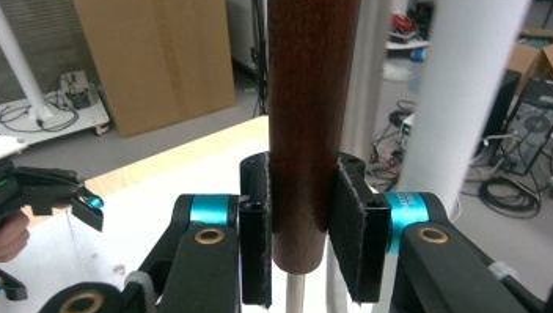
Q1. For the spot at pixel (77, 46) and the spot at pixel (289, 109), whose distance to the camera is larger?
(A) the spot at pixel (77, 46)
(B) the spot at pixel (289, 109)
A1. (A)

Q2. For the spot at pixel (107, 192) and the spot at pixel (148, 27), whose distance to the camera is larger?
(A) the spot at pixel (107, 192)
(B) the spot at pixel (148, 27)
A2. (B)

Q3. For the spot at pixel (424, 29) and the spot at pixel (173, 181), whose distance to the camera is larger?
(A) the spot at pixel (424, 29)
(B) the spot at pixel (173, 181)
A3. (A)

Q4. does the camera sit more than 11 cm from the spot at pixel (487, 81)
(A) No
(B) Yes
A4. (A)

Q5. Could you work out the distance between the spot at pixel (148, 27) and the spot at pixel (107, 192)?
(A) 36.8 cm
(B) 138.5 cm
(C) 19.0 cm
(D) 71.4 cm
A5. (B)

